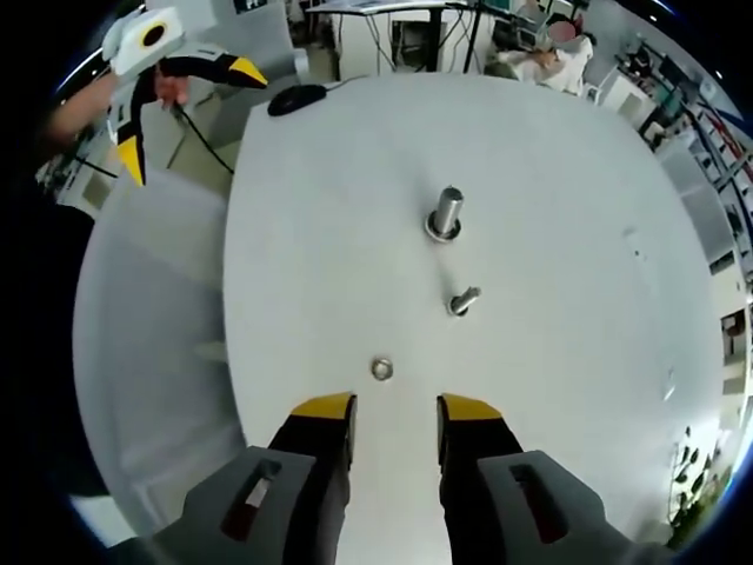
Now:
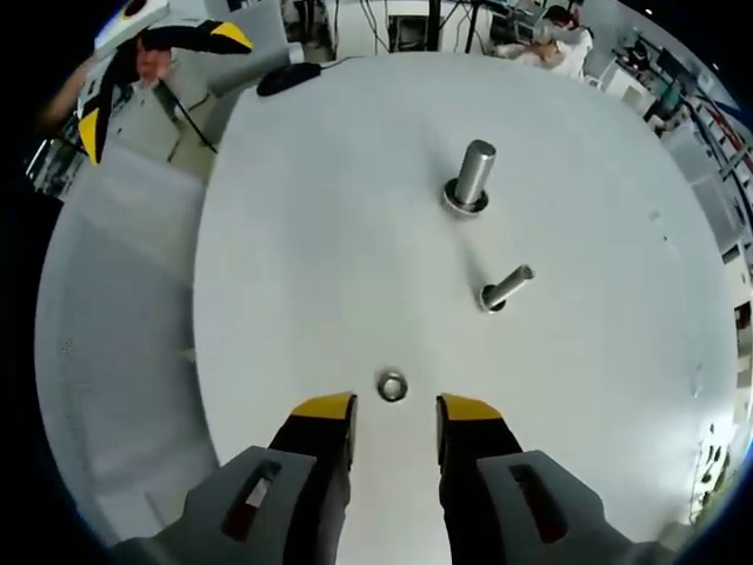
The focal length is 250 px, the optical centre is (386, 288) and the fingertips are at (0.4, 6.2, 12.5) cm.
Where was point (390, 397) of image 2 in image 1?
[380, 376]
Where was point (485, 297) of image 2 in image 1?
[452, 305]
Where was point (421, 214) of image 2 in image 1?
[406, 239]
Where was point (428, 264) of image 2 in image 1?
[411, 280]
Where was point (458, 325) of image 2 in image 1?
[433, 330]
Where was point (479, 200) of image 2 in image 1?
[453, 229]
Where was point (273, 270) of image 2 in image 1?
[289, 282]
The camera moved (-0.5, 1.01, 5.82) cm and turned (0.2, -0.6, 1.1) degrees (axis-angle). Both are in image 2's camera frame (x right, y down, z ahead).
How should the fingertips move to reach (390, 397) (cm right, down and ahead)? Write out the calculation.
Match in image 1: (380, 376)
Lens distortion: too large to triangulate
Estimated depth ~ 15.1 cm
Right of the camera ~ 0.2 cm
Down from the camera ~ 7.0 cm
From the fingertips = (right, down, depth) - fingertips = (0.2, 7.0, 15.1) - (0.4, 6.2, 12.5) = (-0.2, 0.8, 2.6) cm
Is that point where the fingertips would close? no
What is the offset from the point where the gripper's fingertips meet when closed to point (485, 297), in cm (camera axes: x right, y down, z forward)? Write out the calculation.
Match in image 1: (452, 305)
Lens distortion: too large to triangulate
Estimated depth ~ 16.1 cm
Right of the camera ~ 6.7 cm
Down from the camera ~ 0.6 cm
From the fingertips = (right, down, depth) - fingertips = (6.7, 0.6, 16.1) - (0.4, 6.2, 12.5) = (6.3, -5.6, 3.6) cm
Is that point where the fingertips would close? no
